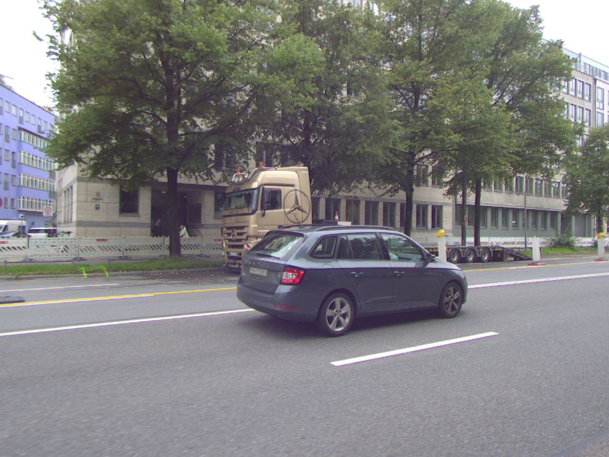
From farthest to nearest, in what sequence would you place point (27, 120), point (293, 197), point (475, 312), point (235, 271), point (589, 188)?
point (27, 120)
point (589, 188)
point (293, 197)
point (475, 312)
point (235, 271)

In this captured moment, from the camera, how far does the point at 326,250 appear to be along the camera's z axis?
6022mm

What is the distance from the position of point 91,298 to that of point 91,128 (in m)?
9.52

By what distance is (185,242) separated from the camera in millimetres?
23711

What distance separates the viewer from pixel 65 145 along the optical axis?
15455 millimetres

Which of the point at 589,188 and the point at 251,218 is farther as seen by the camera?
the point at 589,188

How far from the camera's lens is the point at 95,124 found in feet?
51.7

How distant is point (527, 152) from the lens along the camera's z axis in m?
29.3

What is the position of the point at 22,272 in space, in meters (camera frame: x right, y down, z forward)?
(-9.11, 1.36, 13.16)

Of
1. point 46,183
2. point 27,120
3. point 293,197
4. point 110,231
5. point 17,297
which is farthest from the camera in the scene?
point 46,183

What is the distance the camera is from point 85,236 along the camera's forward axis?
2054 cm

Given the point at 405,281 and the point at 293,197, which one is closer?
the point at 405,281

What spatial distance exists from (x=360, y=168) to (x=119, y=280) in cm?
1225

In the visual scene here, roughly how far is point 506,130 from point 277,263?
2309 cm

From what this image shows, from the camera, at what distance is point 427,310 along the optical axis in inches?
298

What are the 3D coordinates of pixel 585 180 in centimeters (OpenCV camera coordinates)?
(2647, -436, 4216)

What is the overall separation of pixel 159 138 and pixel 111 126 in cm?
291

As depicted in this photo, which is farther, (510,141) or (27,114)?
(27,114)

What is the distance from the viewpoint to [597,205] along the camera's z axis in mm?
43159

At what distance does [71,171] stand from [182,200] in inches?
297

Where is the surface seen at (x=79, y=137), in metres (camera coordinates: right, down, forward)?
(-8.36, -3.23, 15.24)

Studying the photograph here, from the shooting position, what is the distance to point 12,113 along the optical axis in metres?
51.3

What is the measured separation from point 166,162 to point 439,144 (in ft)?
43.8
